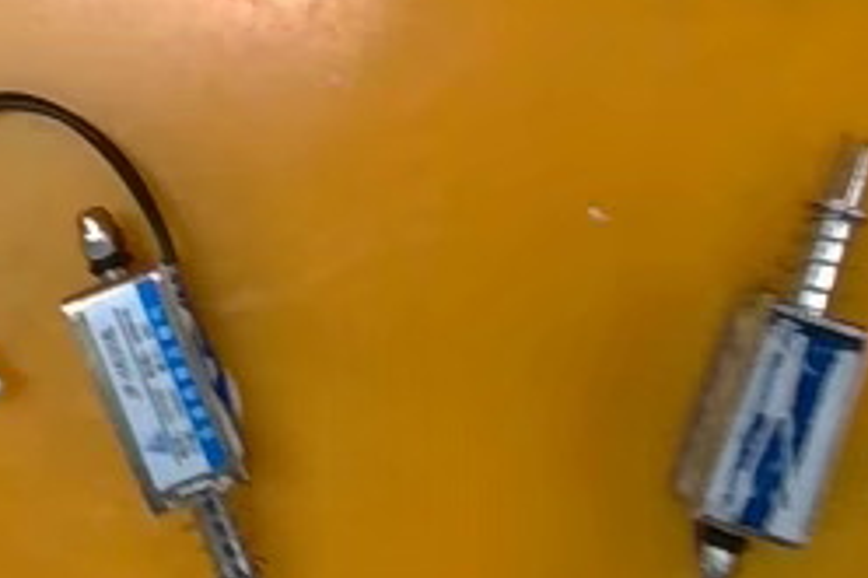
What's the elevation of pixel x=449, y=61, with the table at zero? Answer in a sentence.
Pixel x=449, y=61 is 0.0 centimetres above the table.
